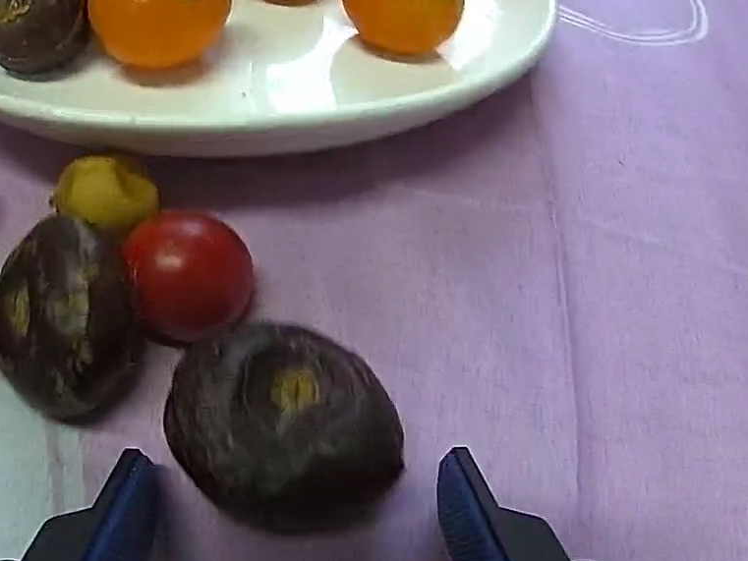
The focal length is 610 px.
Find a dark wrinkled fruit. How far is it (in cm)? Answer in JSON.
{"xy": [283, 425], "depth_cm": 10.9}
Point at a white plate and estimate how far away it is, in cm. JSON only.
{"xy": [288, 80], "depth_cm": 18.9}
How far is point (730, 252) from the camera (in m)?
0.165
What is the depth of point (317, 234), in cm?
16.2
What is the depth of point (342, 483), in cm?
10.7
